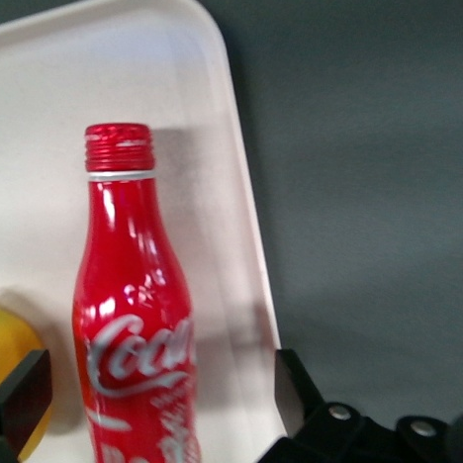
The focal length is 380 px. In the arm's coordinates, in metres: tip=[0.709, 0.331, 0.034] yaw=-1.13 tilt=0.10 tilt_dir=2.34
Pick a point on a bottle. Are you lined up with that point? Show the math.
Bottle: at (134, 316)
Where the gripper would land: (158, 357)
Gap right in the picture ≈ -0.007 m
Gap up in the picture ≈ 0.023 m
Picture right, in the arm's axes = (cos(yaw), sin(yaw)) = (cos(-1.13), sin(-1.13)) = (0.427, -0.904)
Picture up, in the arm's axes = (-sin(yaw), cos(yaw)) = (0.904, 0.427)
Move = gap right * picture right + gap up * picture up = -0.007 * (0.427, -0.904) + 0.023 * (0.904, 0.427) = (0.018, 0.016) m
Target = tip + move = (0.709, 0.331) + (0.018, 0.016) = (0.727, 0.347) m
Distance to move = sqrt(0.018^2 + 0.016^2) = 0.024 m
Lined up (within 0.02 m)? 0.024 >= 0.02, so no
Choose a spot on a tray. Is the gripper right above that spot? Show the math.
Tray: at (11, 137)
Where the gripper would land: (158, 357)
Gap right in the picture ≈ -0.077 m
Gap up in the picture ≈ 0.093 m
Picture right, in the arm's axes = (cos(yaw), sin(yaw)) = (cos(-1.13), sin(-1.13)) = (0.427, -0.904)
Picture up, in the arm's axes = (-sin(yaw), cos(yaw)) = (0.904, 0.427)
Move = gap right * picture right + gap up * picture up = -0.077 * (0.427, -0.904) + 0.093 * (0.904, 0.427) = (0.051, 0.109) m
Target = tip + move = (0.709, 0.331) + (0.051, 0.109) = (0.760, 0.440) m
Distance to move = sqrt(0.051^2 + 0.109^2) = 0.120 m
Lined up (within 0.02 m)? 0.120 >= 0.02, so no
